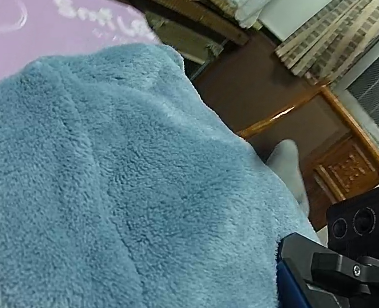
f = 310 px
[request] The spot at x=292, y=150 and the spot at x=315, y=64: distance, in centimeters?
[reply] 93.1
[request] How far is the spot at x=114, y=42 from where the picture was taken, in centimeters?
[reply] 52.4
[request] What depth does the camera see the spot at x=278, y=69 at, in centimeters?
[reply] 157.5
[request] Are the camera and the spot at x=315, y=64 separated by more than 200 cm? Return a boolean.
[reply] false
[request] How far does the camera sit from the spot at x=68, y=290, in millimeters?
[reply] 69
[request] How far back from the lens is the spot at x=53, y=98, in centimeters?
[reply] 9.6
